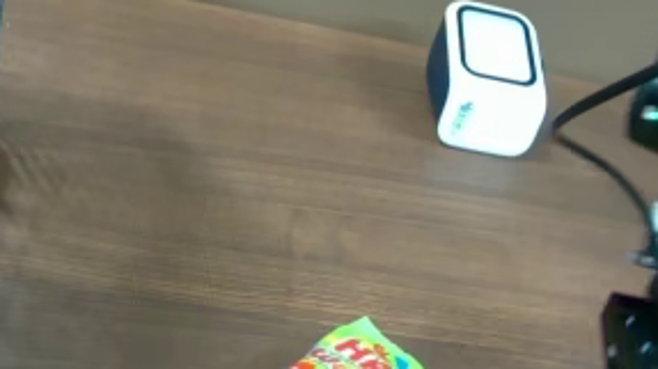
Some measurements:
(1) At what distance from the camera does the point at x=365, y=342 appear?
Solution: 44.9 centimeters
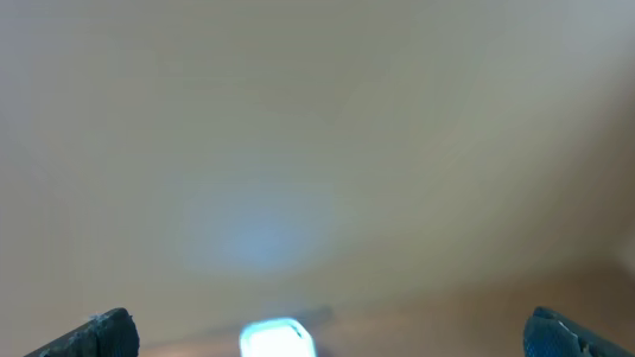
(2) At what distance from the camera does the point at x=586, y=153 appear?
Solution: 61.0 centimeters
